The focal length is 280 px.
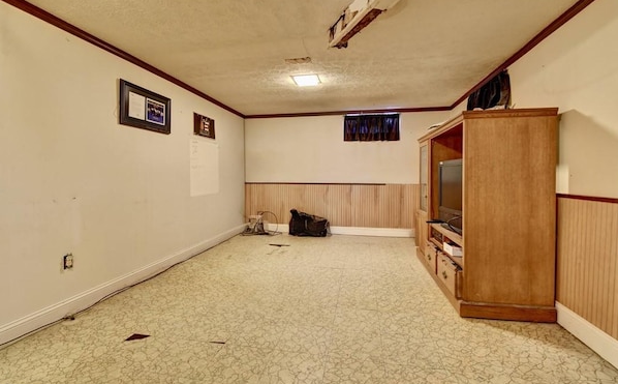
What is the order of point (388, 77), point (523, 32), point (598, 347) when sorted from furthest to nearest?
1. point (388, 77)
2. point (523, 32)
3. point (598, 347)

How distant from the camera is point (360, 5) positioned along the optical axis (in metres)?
1.90

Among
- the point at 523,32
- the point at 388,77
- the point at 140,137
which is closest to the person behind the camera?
the point at 523,32

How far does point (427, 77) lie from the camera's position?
3491 millimetres

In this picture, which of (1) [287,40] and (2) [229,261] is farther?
(2) [229,261]

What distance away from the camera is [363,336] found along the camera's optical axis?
1928 millimetres

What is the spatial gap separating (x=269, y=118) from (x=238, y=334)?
446cm

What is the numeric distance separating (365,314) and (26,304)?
8.14 ft

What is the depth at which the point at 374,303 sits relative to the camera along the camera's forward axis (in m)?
2.44

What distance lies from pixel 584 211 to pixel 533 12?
1.48 m

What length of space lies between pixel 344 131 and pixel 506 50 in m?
2.93

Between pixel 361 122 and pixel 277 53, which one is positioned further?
pixel 361 122

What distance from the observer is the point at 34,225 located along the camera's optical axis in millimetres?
1993

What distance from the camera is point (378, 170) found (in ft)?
17.3

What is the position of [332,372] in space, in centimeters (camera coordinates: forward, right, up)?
(157, 13, -103)

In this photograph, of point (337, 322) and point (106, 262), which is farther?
point (106, 262)

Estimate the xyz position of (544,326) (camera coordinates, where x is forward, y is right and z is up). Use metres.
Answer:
(2.09, 1.76, -1.01)

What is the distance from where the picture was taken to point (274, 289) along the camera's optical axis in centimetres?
275

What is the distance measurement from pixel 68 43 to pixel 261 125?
3.57 meters

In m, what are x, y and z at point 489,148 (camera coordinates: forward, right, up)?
(2.21, 1.42, 0.34)

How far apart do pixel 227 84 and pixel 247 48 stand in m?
1.17

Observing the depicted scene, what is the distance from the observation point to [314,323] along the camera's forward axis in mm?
2103

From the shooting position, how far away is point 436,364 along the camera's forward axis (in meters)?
1.64
